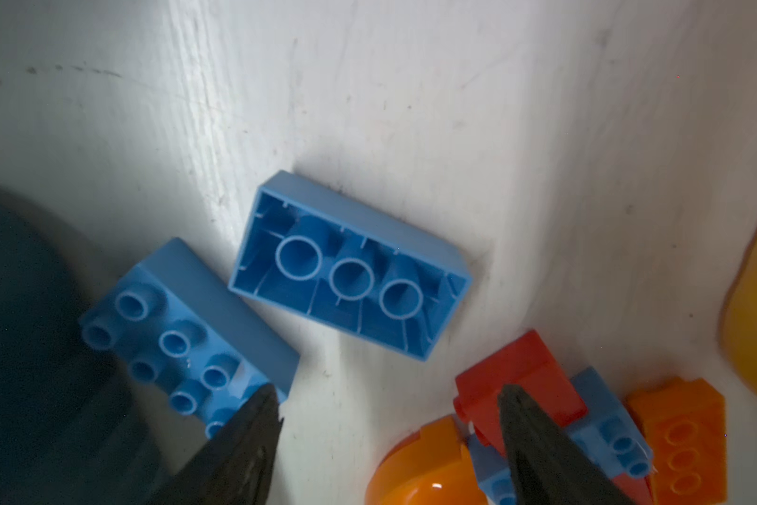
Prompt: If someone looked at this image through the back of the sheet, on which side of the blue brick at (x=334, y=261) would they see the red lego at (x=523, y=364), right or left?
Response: left

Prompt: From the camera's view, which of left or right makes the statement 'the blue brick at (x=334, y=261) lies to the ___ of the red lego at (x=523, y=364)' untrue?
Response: right

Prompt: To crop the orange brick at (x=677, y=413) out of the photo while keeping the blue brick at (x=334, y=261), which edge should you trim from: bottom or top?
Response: bottom

